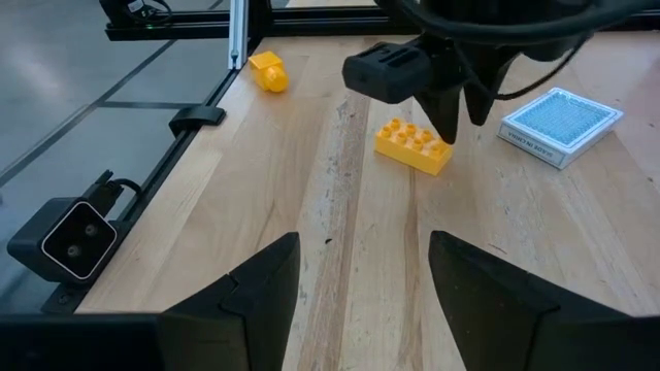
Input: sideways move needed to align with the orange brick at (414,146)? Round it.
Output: Right: 6 cm
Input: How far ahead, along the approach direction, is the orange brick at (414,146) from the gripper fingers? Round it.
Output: ~19 cm
